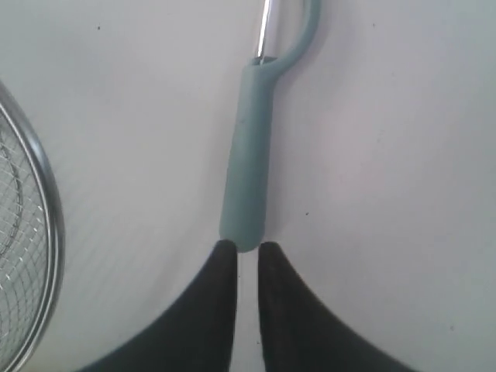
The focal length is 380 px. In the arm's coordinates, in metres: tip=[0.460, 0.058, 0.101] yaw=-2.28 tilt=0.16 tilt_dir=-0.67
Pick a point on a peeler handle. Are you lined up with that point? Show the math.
Peeler handle: at (249, 171)
Where the gripper would land: (245, 201)
Gap right in the image ~ 0.001 m
Gap up in the image ~ 0.016 m
Image right, in the arm's axes = (cos(yaw), sin(yaw)) = (cos(-2.28), sin(-2.28)) = (-0.651, -0.759)
Image up, in the arm's axes = (-sin(yaw), cos(yaw)) = (0.759, -0.651)
Move = gap right * image right + gap up * image up = 0.001 * (-0.651, -0.759) + 0.016 * (0.759, -0.651) = (0.011, -0.011) m
Target = tip + move = (0.460, 0.058) + (0.011, -0.011) = (0.471, 0.047) m
Length of the move = sqrt(0.011**2 + (-0.011)**2) = 0.016 m
Lined up (within 0.02 m)? 0.016 < 0.02, so yes
